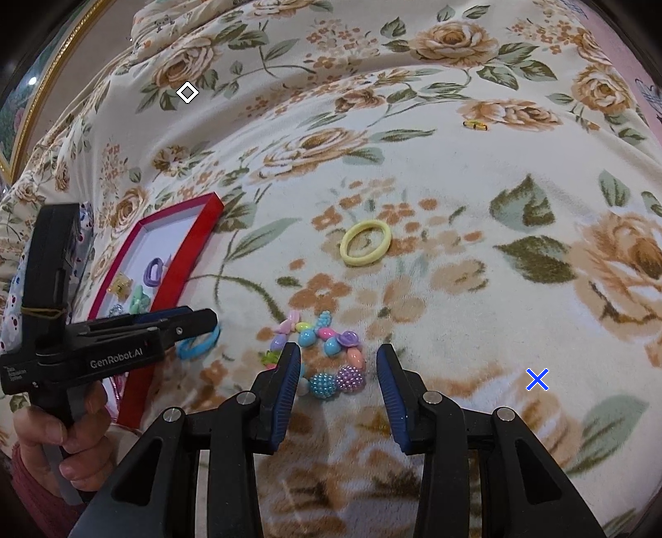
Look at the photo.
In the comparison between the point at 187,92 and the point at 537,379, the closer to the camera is the point at 537,379.
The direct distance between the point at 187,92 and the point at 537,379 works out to 69.3 cm.
